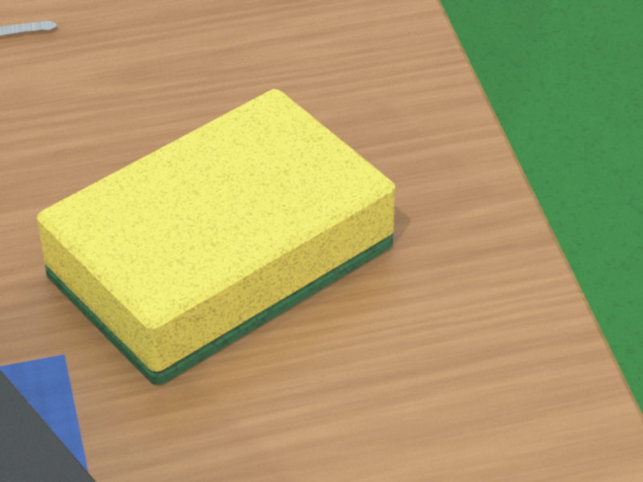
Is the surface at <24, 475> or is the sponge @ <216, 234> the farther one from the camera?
the sponge @ <216, 234>
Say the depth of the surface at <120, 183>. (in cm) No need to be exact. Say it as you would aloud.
sixty-four centimetres
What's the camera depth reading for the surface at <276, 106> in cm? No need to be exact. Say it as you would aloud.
sixty-seven centimetres
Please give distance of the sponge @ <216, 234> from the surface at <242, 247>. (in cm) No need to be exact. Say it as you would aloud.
one centimetre
